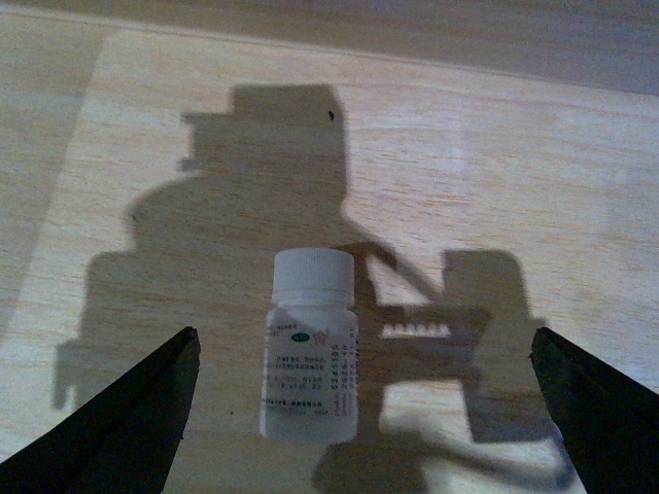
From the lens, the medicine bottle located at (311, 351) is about 11.6 cm away.
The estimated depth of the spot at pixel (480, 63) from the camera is 18.0 cm.
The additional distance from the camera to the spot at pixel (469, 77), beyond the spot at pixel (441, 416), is 3.8 cm.
